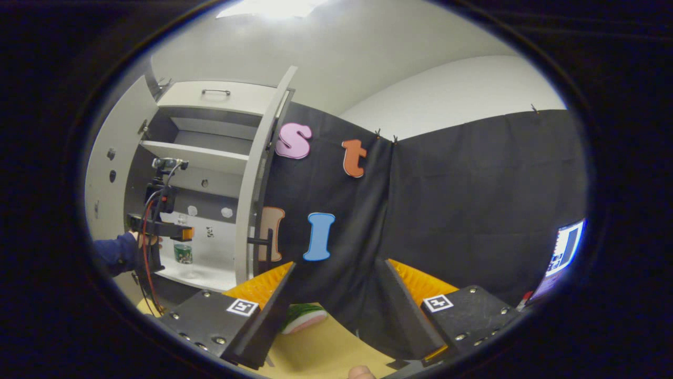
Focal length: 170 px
### Farther one, the green-edged coaster at pixel 304,317 or the surface at 378,200?
the surface at 378,200

### Tell me the distance from the camera to the surface at 236,195.
0.632 m

### which one closer to camera, the surface at 312,313 or the surface at 288,236?
the surface at 312,313

### In three-dimensional space, how far apart are the green-edged coaster at pixel 304,317 and the surface at 312,313?
0.053 m

### Which has more distance from the camera: the surface at 201,175 or the surface at 245,210?
the surface at 201,175

